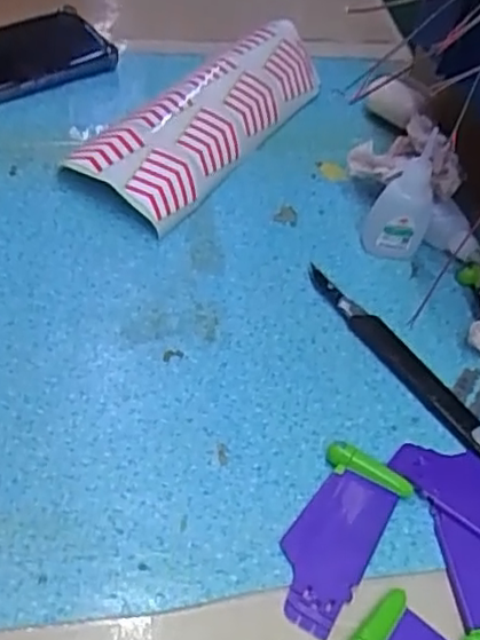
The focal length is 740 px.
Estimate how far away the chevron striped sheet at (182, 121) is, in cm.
52.3
